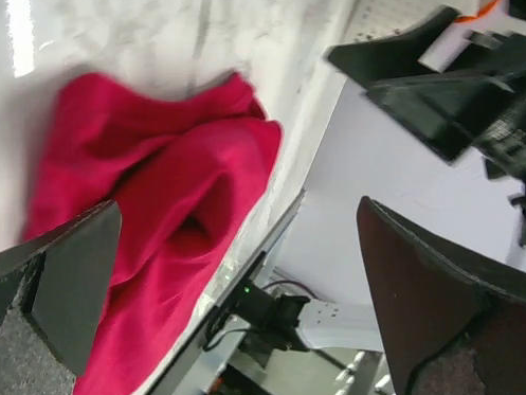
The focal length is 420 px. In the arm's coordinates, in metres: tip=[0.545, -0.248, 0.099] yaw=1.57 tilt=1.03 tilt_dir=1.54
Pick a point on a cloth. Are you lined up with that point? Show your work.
Cloth: pixel (185, 166)
Where the gripper would land, going straight down: (102, 130)
Offset right in the picture ≈ 0.016 m
Offset up in the picture ≈ -0.024 m
Picture right, in the arm's axes = (cos(yaw), sin(yaw)) = (cos(1.57), sin(1.57)) = (0.001, 1.000)
Picture up, in the arm's axes = (-sin(yaw), cos(yaw)) = (-1.000, 0.001)
Move = offset right × picture right + offset up × picture up = 0.016 × (0.001, 1.000) + (-0.024) × (-1.000, 0.001) = (0.024, 0.016) m
Target = tip + move = (0.545, -0.248) + (0.024, 0.016) = (0.569, -0.232) m
Distance to move = √(0.024² + 0.016²) = 0.029 m
Lined up (within 0.02 m)? 0.029 ≥ 0.02, so no
